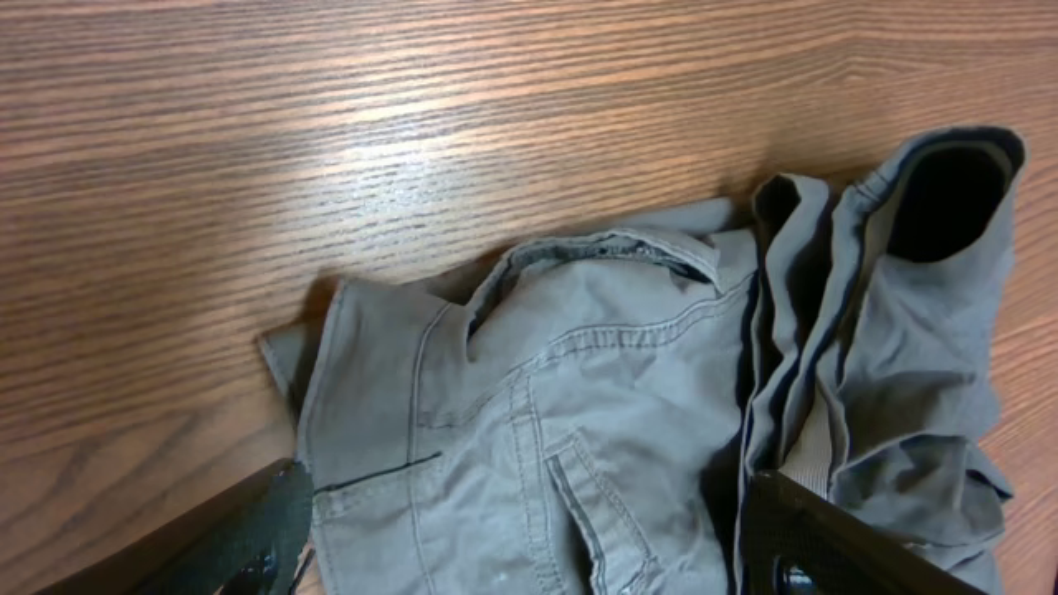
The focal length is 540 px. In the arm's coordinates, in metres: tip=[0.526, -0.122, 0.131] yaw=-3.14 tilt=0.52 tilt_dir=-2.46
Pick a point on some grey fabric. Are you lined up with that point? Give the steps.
Grey fabric: pixel (556, 394)
Going straight down, the gripper lands at: (404, 352)
Error right in the image ~ 0.064 m
Error up in the image ~ -0.024 m
Image right, in the arm's axes = (cos(yaw), sin(yaw)) = (cos(-3.14), sin(-3.14)) = (-1.000, -0.002)
Image up, in the arm's axes = (-sin(yaw), cos(yaw)) = (0.002, -1.000)
Move = error right * image right + error up * image up = 0.064 * (-1.000, -0.002) + (-0.024) * (0.002, -1.000) = (-0.064, 0.024) m
New position = tip + move = (0.526, -0.122) + (-0.064, 0.024) = (0.462, -0.098) m
Distance to move = sqrt((-0.064)**2 + 0.024**2) = 0.068 m
Lined up (within 0.02 m)? 0.068 >= 0.02, so no
